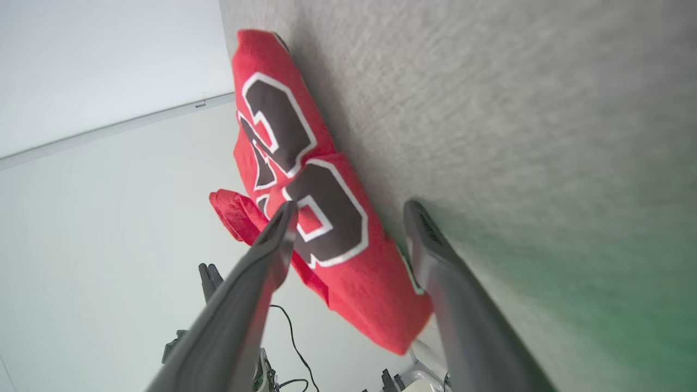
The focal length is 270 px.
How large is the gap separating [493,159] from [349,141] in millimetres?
82

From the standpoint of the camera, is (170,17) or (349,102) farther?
(170,17)

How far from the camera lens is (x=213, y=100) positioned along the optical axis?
0.97 meters

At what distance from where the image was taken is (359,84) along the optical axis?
108 mm

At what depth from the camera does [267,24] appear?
170 mm

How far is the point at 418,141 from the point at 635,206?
5.8 cm

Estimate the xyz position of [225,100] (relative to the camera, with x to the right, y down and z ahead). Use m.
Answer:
(-0.456, -0.351, 0.995)

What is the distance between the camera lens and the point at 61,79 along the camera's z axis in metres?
0.60

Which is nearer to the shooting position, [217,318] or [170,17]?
[217,318]

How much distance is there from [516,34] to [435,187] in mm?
53

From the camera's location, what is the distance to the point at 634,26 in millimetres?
39

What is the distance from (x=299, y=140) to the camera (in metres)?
0.12

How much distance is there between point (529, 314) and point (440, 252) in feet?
0.13

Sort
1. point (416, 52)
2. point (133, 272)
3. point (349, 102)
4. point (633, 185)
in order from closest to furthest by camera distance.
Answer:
point (633, 185) → point (416, 52) → point (349, 102) → point (133, 272)

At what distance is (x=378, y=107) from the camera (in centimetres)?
10.4

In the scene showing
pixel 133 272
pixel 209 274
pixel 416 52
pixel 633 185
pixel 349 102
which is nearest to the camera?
pixel 633 185

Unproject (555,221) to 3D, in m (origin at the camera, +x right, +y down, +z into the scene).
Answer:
(0.051, 0.007, 0.064)

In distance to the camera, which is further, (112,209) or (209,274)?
(112,209)

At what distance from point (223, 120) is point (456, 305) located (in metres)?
1.08

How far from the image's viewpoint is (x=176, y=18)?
581 mm

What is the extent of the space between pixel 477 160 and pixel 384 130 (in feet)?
0.14

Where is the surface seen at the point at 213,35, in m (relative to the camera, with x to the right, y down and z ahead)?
(-0.342, -0.406, 0.671)

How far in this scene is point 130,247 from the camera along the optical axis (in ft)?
2.70
